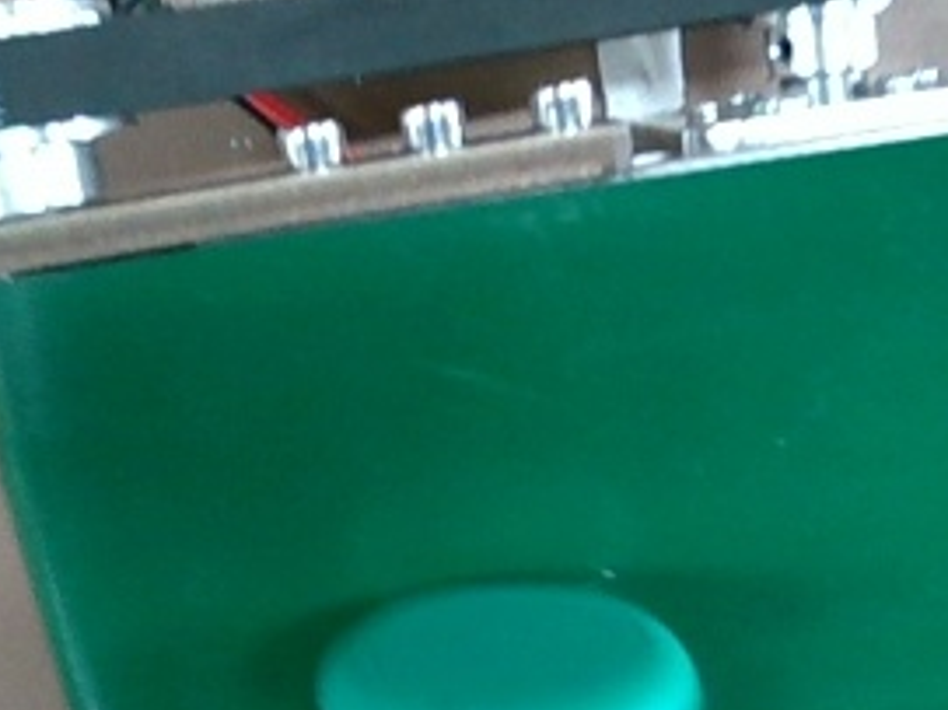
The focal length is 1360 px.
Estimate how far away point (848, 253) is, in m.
0.152
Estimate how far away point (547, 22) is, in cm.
16.0
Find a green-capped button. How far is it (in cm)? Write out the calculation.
Location: (487, 694)
Endpoints: (320, 707), (697, 685)
Size in pixels = sqrt((697 - 320)**2 + (707 - 685)**2) = 378 px
Physical size ~ 4.1 cm
Distance = focal length * physical size / size in pixels = 1360 * 4.1 / 378 = 14.8 cm
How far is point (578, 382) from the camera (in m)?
0.154
